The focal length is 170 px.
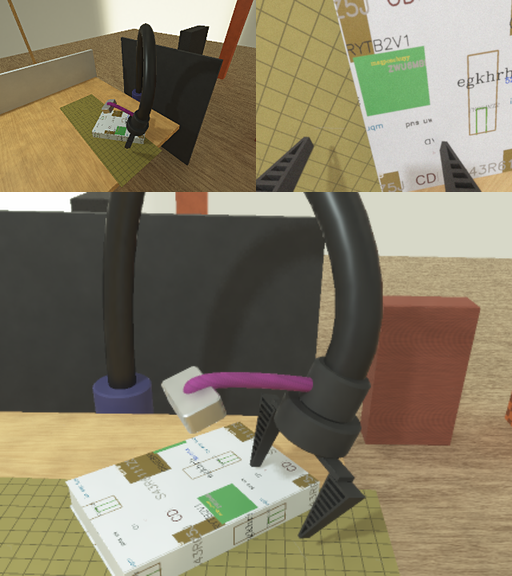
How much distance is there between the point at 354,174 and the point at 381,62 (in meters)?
0.135

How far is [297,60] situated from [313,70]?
1.4 cm

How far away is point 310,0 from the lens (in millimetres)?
139

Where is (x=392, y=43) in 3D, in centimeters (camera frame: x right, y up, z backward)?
(0.6, 3.6, -11.6)

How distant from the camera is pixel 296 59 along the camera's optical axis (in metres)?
0.154

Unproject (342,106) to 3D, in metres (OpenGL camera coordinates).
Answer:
(-0.038, -0.010, -0.168)

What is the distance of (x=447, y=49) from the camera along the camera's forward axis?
0.117 metres

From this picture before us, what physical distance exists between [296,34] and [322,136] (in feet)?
0.313

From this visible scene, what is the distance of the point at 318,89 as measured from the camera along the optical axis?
16.2cm

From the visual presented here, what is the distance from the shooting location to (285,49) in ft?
0.495

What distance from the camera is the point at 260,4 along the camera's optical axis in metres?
0.141

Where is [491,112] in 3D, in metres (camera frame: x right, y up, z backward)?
(0.087, -0.013, -0.133)

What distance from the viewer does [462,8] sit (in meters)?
0.109

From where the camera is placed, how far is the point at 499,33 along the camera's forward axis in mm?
114

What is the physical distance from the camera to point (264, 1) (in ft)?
0.459

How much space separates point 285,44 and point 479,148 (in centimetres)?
18.6
